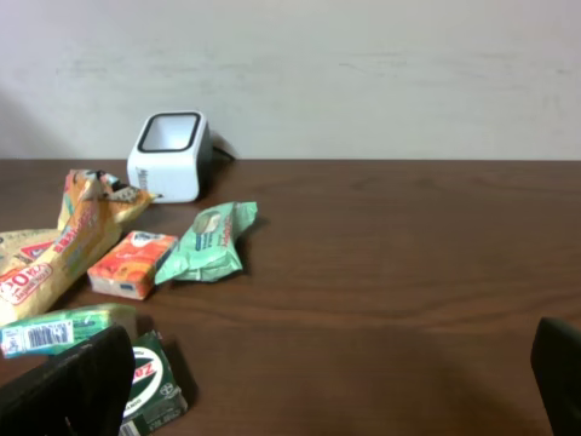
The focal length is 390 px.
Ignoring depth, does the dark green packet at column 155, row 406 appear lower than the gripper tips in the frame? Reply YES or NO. YES
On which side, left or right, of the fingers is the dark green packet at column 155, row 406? Left
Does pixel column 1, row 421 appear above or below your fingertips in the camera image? Below
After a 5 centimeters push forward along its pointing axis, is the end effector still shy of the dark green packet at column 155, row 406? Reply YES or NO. YES
